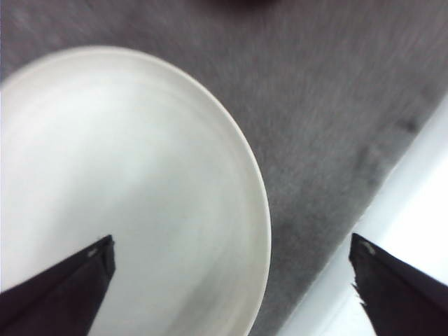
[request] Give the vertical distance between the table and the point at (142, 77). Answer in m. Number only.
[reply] 0.017
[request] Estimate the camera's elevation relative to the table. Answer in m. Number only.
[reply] 0.185
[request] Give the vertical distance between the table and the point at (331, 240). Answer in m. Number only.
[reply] 0.000
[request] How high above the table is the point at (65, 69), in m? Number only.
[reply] 0.020
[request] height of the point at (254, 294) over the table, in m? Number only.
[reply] 0.018
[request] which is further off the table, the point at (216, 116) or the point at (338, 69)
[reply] point at (216, 116)
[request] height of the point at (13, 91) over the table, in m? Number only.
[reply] 0.021
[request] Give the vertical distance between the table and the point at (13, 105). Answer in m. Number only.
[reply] 0.018
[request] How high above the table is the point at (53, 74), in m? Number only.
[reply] 0.019
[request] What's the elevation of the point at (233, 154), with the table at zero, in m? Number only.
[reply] 0.016
